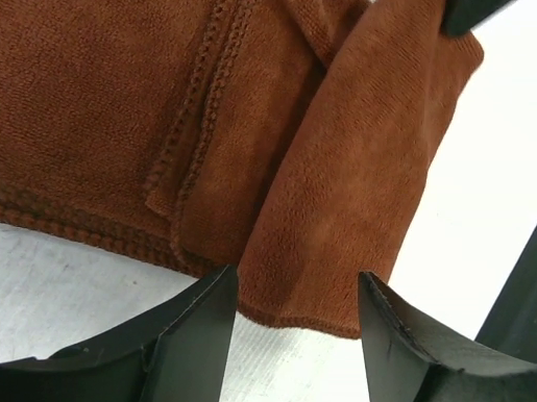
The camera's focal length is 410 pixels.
[request] Which side of the fingers is the brown towel located at (143,102) on, and how far over?
[reply] left 5.9 centimeters
[request] how far is the brown towel located at (143,102) in front of gripper along the direction its pointing
[reply] 5.4 centimeters
